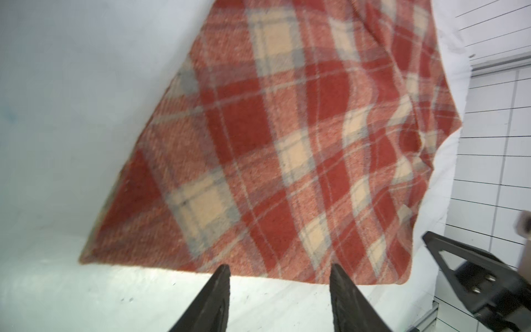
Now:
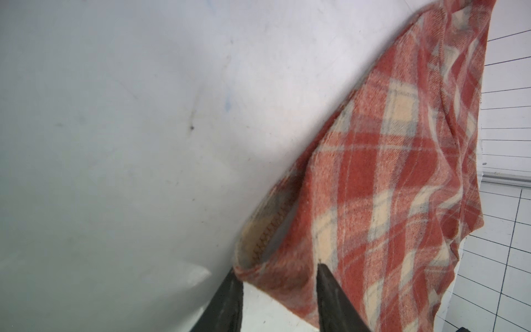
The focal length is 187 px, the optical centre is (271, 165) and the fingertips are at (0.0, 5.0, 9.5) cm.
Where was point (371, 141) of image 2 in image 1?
[249, 89]
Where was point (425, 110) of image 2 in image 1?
[321, 29]
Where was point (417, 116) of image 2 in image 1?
[300, 40]
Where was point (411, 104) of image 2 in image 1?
[286, 30]
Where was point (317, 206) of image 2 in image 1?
[178, 176]
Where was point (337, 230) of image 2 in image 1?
[230, 188]
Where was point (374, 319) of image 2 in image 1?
[322, 249]
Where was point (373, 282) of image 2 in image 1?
[311, 218]
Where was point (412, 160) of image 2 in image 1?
[314, 91]
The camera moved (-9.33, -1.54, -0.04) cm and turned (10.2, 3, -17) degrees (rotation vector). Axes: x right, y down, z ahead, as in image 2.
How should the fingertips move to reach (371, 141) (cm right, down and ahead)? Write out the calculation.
Same point in image 1: (249, 89)
Lens distortion: small
Without the rotation = (249, 89) rotated by (-10.2, -3, 17) degrees = (258, 121)
Parallax in x = 258 - 371 = -113 px
Pixels from centre = 258 - 271 = -13 px
Depth = (focal length × move right - pixels from centre × move ahead) / parallax = (187 × (-9.33) - (-13) × (-0.04)) / (-113) = (-1744.71 - 0.52) / (-113) = -1745.23 / (-113) = 15.4 cm
Right of the camera = (x - centre x) × depth / focal length = (371 - 271) × 15.4 / 187 = 8.2 cm
Down from the camera = (y - centre y) × depth / focal length = (141 - 165) × 15.4 / 187 = -2.0 cm
Offset = (right, down, depth) - fingertips = (8.2, -2.0, 15.4) - (0.0, 5.0, 9.5) = (8.2, -7.0, 5.9) cm
Would closing now pinch that exact spot? no
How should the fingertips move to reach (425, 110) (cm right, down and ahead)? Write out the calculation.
Same point in image 1: (321, 29)
Lens distortion: small
Without the rotation = (321, 29) rotated by (-10.2, -3, 17) degrees = (335, 92)
Parallax in x = 335 - 425 = -90 px
Pixels from centre = 335 - 271 = 64 px
Depth = (focal length × move right - pixels from centre × move ahead) / parallax = (187 × (-9.33) - 64 × (-0.04)) / (-90) = (-1744.71 - (-2.56)) / (-90) = -1742.15 / (-90) = 19.4 cm
Right of the camera ≈ 16.0 cm
Down from the camera ≈ -5.4 cm
Offset = (right, down, depth) - fingertips = (16.0, -5.4, 19.4) - (0.0, 5.0, 9.5) = (16.0, -10.4, 9.9) cm
Would closing now pinch that exact spot? no
